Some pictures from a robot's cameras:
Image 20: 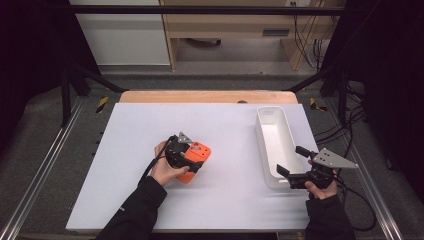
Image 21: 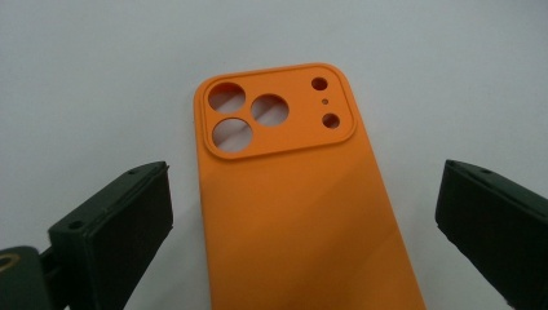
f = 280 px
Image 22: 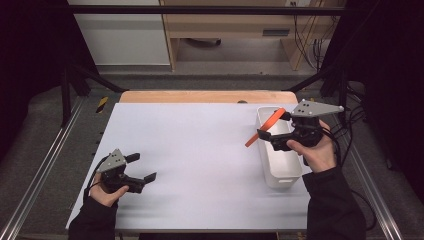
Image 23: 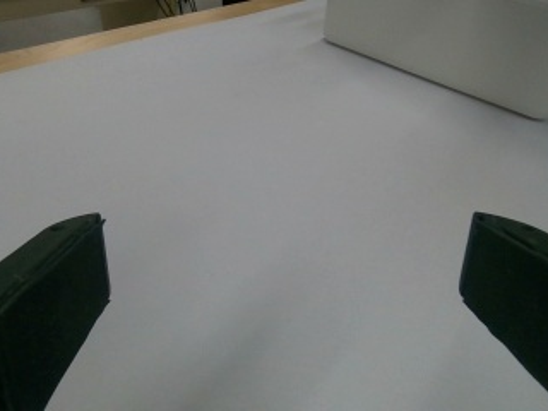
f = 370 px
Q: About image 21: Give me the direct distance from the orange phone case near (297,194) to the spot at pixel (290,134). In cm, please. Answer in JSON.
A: {"estimate_cm": 2.7}
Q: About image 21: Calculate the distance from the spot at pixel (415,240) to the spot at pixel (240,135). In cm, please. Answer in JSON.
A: {"estimate_cm": 9.0}
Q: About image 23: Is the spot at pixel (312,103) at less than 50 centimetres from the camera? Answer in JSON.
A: {"estimate": true}
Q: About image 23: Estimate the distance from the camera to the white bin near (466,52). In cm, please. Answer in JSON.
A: {"estimate_cm": 37.3}
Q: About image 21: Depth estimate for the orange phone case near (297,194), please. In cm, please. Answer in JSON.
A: {"estimate_cm": 11.4}
